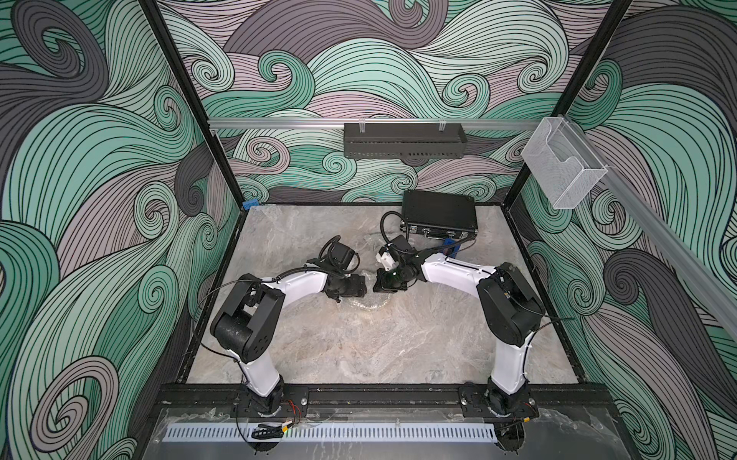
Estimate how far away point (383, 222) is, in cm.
81.8
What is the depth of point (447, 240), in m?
1.078
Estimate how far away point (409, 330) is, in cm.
88.2
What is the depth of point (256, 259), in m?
1.055
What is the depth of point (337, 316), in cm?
91.1
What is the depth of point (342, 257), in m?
0.763
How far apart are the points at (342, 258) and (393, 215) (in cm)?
22.6
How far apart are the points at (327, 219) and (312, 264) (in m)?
0.533
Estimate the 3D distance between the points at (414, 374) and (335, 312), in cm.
30.2
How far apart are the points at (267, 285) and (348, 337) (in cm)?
44.0
